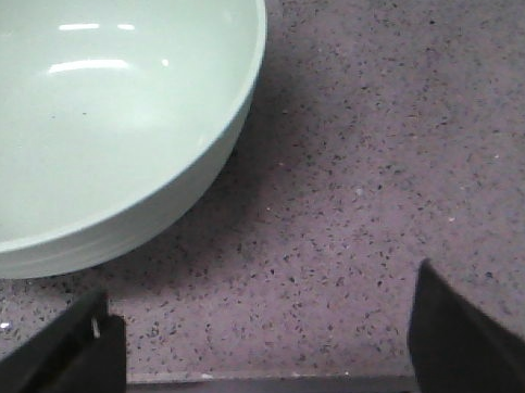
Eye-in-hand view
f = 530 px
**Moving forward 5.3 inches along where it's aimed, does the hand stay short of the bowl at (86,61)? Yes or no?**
yes

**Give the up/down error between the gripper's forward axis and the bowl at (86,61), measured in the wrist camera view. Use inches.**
up 1.0

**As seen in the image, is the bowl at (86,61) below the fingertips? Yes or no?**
no

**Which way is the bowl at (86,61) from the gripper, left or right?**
left

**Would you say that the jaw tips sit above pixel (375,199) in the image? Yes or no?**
no

